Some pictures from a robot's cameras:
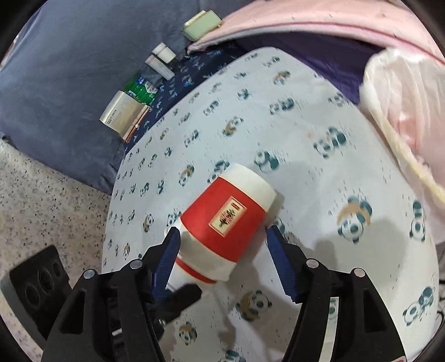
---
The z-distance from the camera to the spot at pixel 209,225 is 12.1 centimeters.
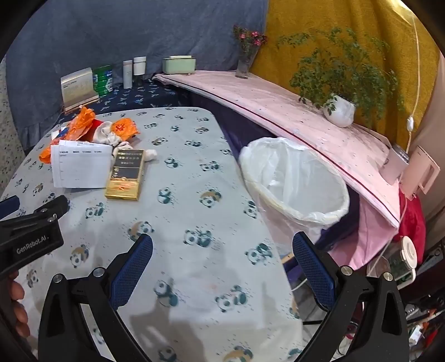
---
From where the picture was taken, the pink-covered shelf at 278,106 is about 61.0 centimeters away.
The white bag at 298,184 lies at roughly 45.9 centimeters from the camera.
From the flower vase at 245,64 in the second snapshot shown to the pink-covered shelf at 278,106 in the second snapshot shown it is 67.0 centimeters.
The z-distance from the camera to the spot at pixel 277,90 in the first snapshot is 21.4 centimeters.
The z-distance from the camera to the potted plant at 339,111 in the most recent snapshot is 57.6 centimeters.
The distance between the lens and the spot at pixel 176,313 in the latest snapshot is 14.1 centimeters.
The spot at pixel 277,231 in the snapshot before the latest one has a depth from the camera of 10.5 centimeters.
